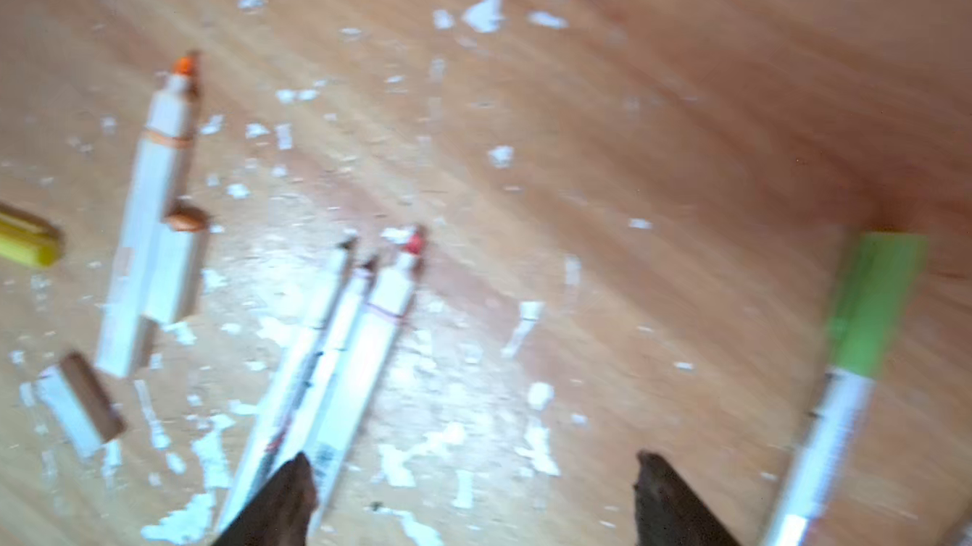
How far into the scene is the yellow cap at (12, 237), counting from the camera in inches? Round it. 8
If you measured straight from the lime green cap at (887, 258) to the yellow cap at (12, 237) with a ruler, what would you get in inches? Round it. 12
